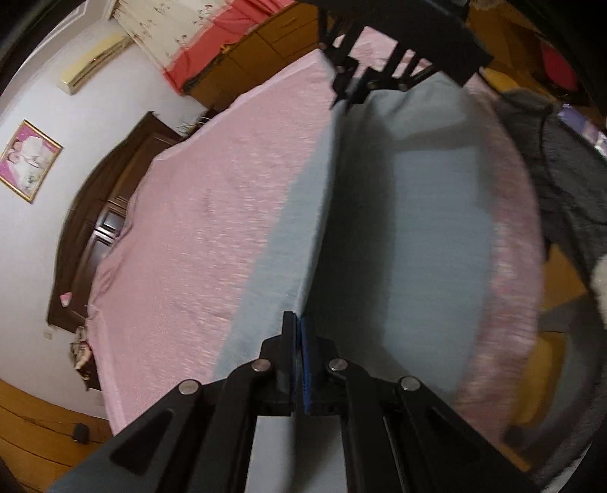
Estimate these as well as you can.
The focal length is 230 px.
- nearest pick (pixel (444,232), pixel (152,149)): Pixel (444,232).
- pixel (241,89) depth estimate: 180.4 centimeters.
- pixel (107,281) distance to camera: 119.1 centimeters.
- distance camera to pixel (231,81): 172.9 centimeters.
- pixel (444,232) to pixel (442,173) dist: 6.0 centimeters.
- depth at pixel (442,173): 16.6 centimeters.
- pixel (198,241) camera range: 43.5 centimeters.
